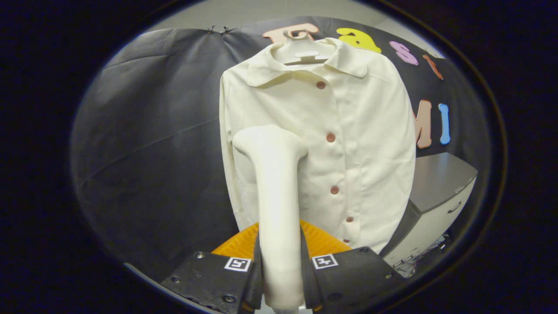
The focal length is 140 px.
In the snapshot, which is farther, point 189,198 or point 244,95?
point 189,198

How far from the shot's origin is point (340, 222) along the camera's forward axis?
0.250m

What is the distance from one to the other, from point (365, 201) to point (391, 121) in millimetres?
176

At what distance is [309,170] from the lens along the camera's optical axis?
0.795ft

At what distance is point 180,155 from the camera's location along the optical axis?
1.137ft

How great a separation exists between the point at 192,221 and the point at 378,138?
1.784 ft

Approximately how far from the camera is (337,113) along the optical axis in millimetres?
206

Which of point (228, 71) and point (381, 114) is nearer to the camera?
point (381, 114)

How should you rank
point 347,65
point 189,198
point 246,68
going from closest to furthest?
point 347,65 → point 246,68 → point 189,198

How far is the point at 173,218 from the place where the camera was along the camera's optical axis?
306mm

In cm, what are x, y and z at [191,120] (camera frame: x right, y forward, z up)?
(-28.6, 36.7, 15.4)

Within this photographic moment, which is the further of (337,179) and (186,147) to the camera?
(186,147)

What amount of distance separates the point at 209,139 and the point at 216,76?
291mm

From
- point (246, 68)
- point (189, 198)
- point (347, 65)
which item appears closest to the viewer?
point (347, 65)

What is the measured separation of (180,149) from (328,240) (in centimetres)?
44.0

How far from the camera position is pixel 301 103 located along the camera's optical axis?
217 mm

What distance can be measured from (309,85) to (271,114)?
8.8 cm

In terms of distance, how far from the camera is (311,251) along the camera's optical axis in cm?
7.7

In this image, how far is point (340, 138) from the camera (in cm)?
21.6

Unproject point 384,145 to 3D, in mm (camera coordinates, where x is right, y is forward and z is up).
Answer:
(173, 197, 33)

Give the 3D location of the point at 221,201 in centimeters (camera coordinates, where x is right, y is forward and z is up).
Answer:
(-20.7, 43.7, -15.1)

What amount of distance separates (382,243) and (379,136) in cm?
30.0

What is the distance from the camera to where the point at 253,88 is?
226mm
